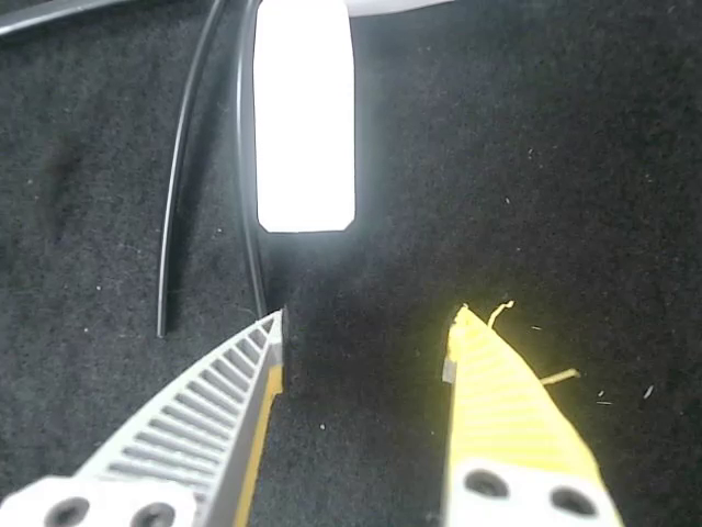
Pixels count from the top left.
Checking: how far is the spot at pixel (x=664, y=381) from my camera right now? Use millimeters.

142

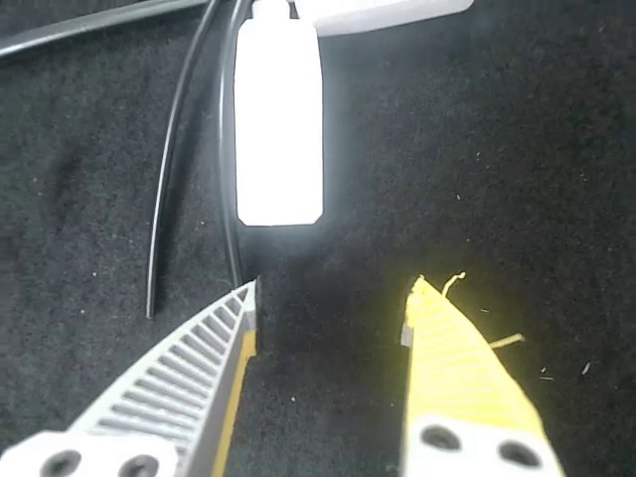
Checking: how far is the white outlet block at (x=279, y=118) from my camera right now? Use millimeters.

109

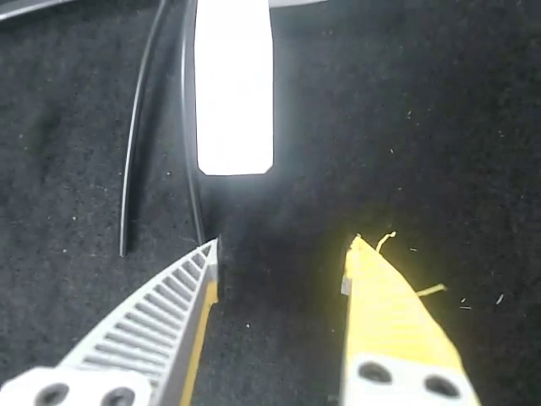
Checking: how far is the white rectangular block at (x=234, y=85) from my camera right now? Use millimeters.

105

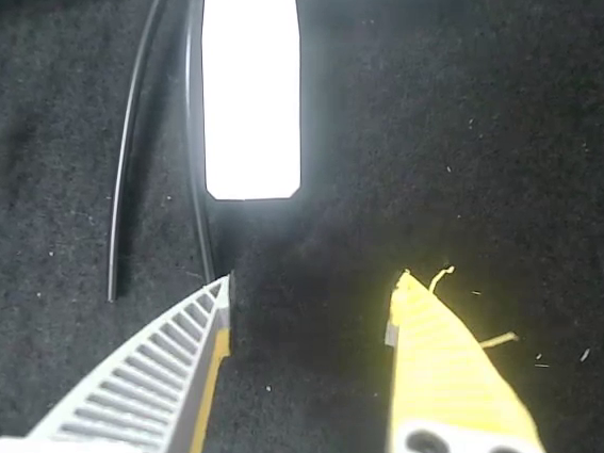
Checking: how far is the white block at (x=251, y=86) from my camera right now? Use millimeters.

105

